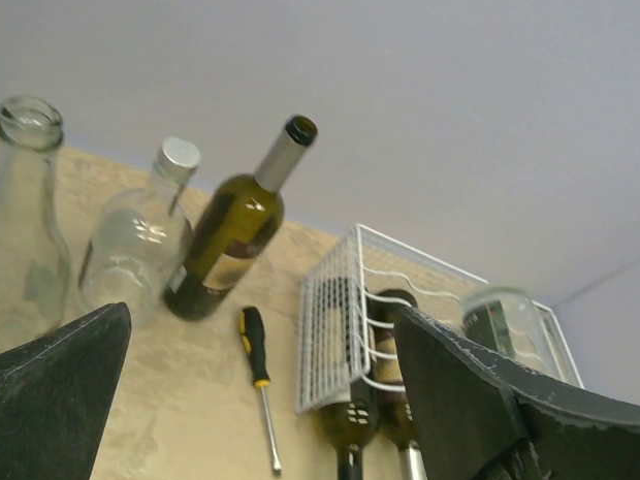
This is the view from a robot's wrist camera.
Question: Let me check the distance from the wine bottle at (x=10, y=248) to pixel (x=363, y=144). Use cm. Roughly is fine.
Answer: roughly 49 centimeters

Question: Let me check the distance from pixel (x=573, y=311) to pixel (x=368, y=384). Use cm. Roughly is fine.
Answer: roughly 70 centimeters

Question: Let me check the distance from pixel (x=448, y=37) to pixel (x=240, y=205). Use cm. Roughly is fine.
Answer: roughly 34 centimeters

Question: Let me check the distance from pixel (x=316, y=109) to pixel (x=121, y=337). Use cm. Roughly is fine.
Answer: roughly 52 centimeters

